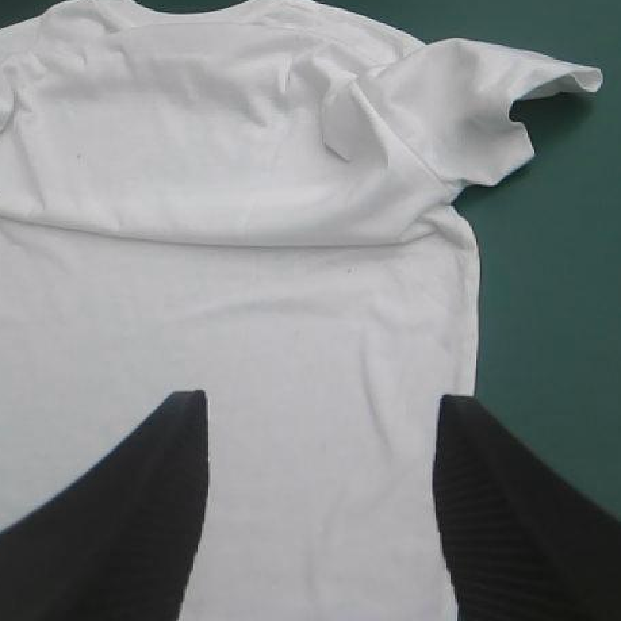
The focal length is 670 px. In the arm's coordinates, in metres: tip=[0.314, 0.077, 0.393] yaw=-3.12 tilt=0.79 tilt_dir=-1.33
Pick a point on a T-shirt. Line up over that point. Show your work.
T-shirt: pixel (181, 283)
Where the gripper would land: (421, 518)
Error right in the picture ~ -0.167 m
Error up in the picture ~ 0.160 m
Picture right, in the arm's axes = (cos(yaw), sin(yaw)) = (cos(-3.12), sin(-3.12)) = (-1.000, -0.022)
Picture up, in the arm's axes = (-sin(yaw), cos(yaw)) = (0.022, -1.000)
Move = error right * picture right + error up * picture up = -0.167 * (-1.000, -0.022) + 0.160 * (0.022, -1.000) = (0.171, -0.156) m
New position = tip + move = (0.314, 0.077) + (0.171, -0.156) = (0.485, -0.079) m
Length of the move = sqrt(0.171**2 + (-0.156)**2) = 0.231 m
Lined up before moving (within 0.02 m)? 0.231 >= 0.02, so no
